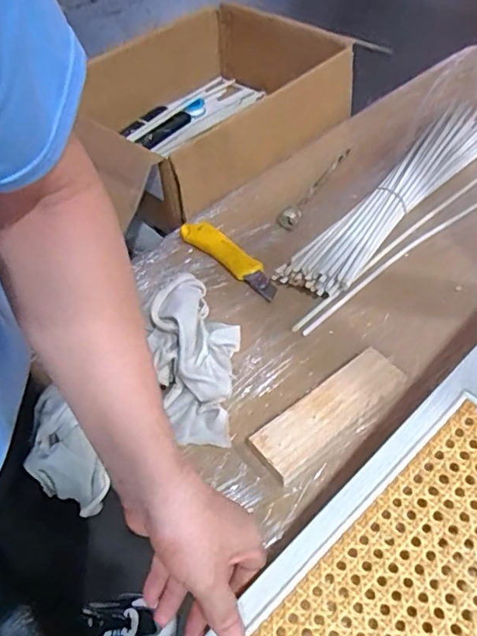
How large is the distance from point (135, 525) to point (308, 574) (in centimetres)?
14.1

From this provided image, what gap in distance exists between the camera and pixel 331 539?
0.416 metres

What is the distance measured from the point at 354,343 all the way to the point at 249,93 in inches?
26.19

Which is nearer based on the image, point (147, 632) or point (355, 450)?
point (355, 450)

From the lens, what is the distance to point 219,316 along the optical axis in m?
0.620

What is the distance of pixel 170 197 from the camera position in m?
0.741

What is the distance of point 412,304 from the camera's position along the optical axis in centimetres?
61.6

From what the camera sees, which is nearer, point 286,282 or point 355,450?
point 355,450

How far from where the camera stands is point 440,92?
0.980 metres

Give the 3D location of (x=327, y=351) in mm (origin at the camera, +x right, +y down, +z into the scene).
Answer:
(99, 37, 583)

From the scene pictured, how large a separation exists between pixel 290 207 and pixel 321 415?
311mm

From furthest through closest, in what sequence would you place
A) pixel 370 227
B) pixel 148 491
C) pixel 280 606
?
pixel 370 227 > pixel 280 606 > pixel 148 491

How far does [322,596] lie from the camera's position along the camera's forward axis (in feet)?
1.297

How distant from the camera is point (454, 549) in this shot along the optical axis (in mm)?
397

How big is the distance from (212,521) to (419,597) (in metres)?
0.167

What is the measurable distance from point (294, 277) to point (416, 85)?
23.40 inches

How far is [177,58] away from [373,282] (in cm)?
72.1

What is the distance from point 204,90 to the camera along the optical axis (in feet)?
3.334

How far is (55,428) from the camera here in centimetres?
54.2

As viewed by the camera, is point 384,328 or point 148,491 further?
point 384,328

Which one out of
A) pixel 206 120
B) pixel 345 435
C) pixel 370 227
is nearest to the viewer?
pixel 345 435

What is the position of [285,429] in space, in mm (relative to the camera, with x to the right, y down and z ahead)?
(44, 106, 498)

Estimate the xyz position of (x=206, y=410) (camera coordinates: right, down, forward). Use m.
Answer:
(-0.032, 0.094, 0.533)
